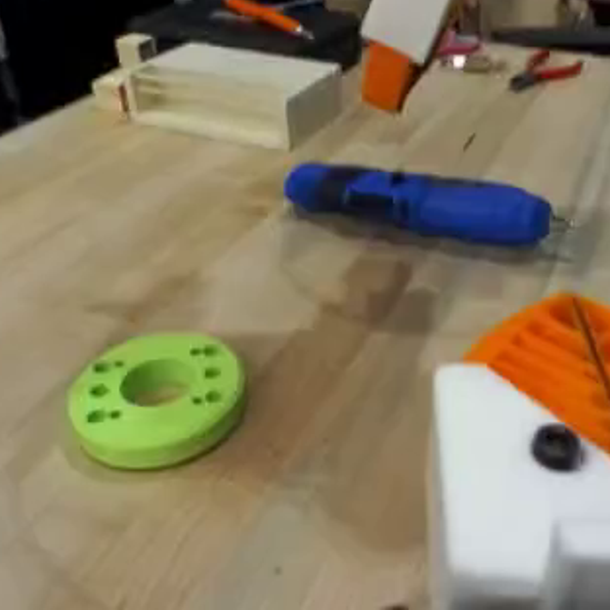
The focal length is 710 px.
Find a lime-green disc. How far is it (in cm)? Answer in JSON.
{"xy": [159, 392], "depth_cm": 39.3}
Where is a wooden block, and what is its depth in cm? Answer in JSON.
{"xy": [237, 94], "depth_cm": 68.3}
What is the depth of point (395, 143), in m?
0.693
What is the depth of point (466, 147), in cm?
68.7
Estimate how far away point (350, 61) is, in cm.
86.9
